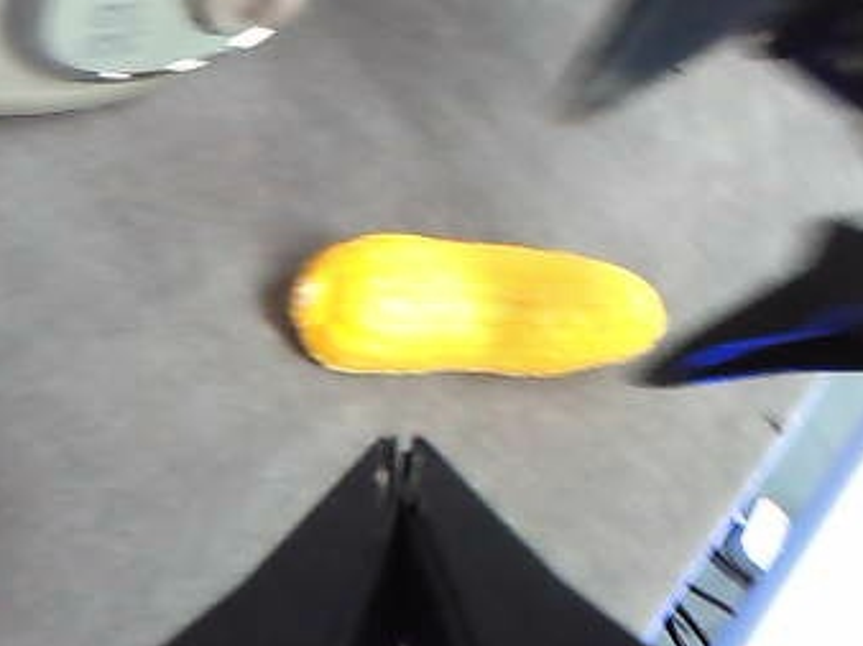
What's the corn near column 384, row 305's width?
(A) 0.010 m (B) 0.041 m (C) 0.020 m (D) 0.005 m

(B) 0.041 m

